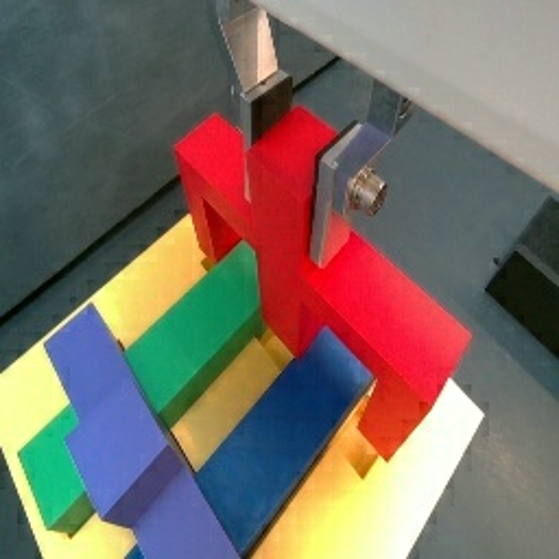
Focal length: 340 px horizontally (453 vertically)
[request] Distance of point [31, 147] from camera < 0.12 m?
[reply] no
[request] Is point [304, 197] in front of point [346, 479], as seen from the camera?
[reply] yes
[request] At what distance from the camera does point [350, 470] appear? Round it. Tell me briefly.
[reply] 0.20 m.
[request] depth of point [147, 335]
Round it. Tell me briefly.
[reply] About 0.21 m from the camera.
